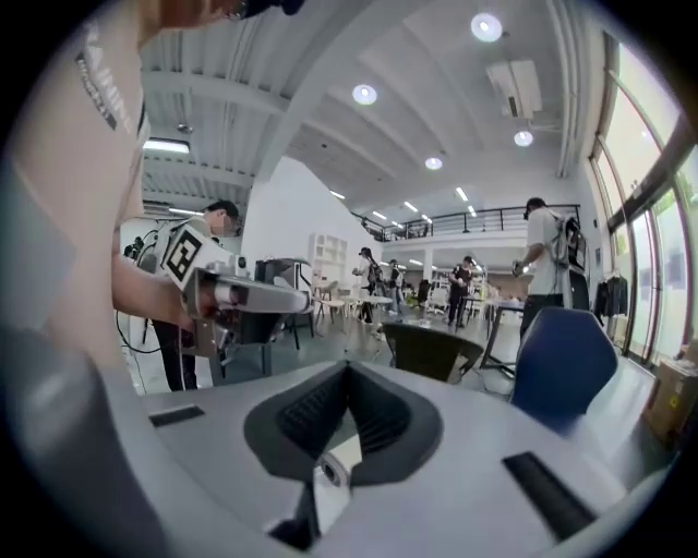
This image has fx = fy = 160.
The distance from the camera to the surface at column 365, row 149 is 5391 millimeters.
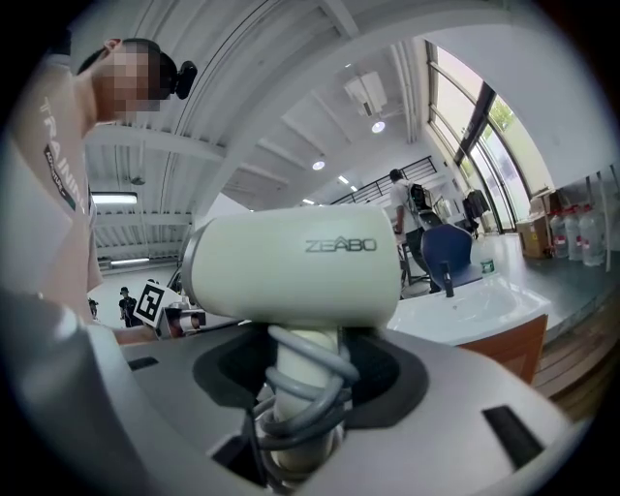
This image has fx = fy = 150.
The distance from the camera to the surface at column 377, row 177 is 5944 millimeters.
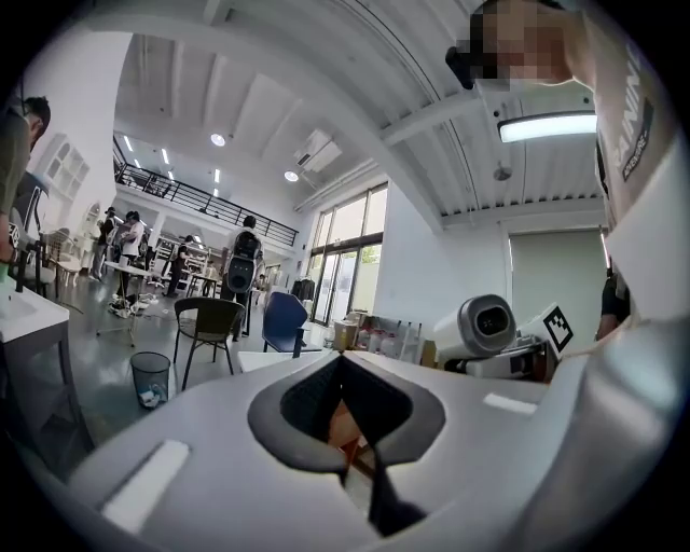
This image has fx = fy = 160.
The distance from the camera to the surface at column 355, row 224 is 5071 millimeters.
